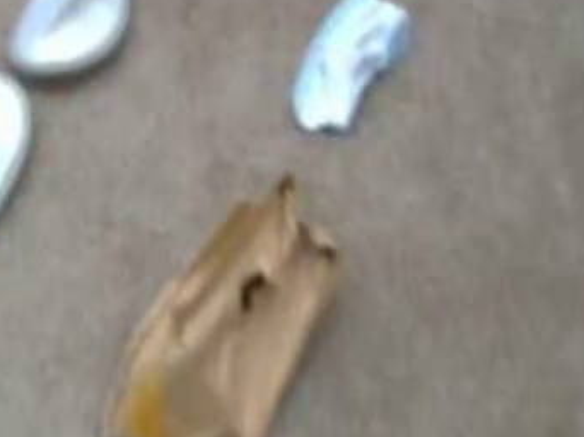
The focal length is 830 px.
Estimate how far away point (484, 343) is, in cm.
56.3
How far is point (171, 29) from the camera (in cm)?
81.4
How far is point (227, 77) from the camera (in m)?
0.763
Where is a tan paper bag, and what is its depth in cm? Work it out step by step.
Position in the image: (224, 326)
Endpoints: (158, 294), (300, 362)
Apparent span = √((300 − 158)² + (362 − 294)²) = 157 px
Real span ≈ 9.9 cm
Depth = focal length × real span ÷ apparent span = 830 × 9.9 ÷ 157 = 52.3 cm
